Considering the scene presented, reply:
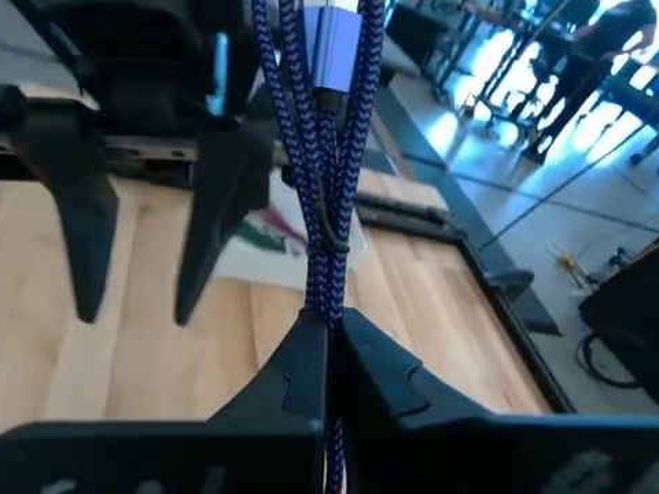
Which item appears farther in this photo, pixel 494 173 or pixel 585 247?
pixel 494 173

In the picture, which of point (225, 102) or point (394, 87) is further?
point (394, 87)

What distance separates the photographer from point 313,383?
6.8 cm

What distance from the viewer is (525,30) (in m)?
4.48

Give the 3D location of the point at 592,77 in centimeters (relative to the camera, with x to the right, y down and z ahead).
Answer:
(239.4, -155.1, 427.6)

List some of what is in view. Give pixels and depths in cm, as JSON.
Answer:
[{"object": "silver-violet connector", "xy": [326, 55], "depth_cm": 10.1}]

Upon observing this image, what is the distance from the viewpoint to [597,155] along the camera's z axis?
16.494 ft

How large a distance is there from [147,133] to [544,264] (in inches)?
121.21

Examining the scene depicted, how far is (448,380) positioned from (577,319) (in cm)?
238.2

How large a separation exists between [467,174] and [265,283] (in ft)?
10.66

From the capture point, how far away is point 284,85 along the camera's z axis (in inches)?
3.92

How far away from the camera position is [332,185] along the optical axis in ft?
0.34

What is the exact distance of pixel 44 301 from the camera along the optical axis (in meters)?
0.39

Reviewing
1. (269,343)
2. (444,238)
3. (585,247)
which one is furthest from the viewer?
(585,247)

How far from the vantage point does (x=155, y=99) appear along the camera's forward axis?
0.608ft

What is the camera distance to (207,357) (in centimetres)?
42.7

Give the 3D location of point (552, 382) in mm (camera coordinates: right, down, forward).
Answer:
(293, 179, 610)

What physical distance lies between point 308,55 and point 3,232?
0.46 m
